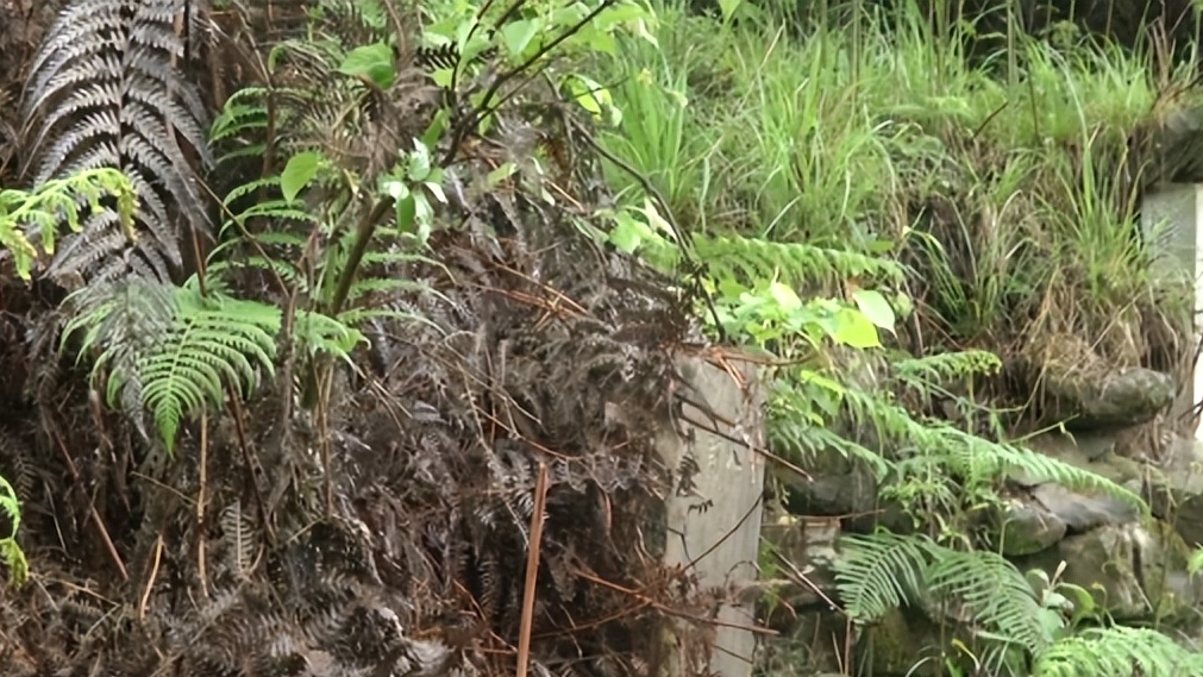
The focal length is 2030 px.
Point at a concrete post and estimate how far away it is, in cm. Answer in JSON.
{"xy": [713, 608], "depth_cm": 317.4}
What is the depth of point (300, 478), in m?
2.712
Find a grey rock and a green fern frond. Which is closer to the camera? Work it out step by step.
Grey rock: pixel (1111, 397), depth ≈ 472.5 cm
Green fern frond: pixel (941, 584), depth ≈ 421.2 cm
Depths: 421.2 < 472.5
Closer to the camera: green fern frond
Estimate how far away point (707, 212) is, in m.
4.519
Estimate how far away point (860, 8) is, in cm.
564.8
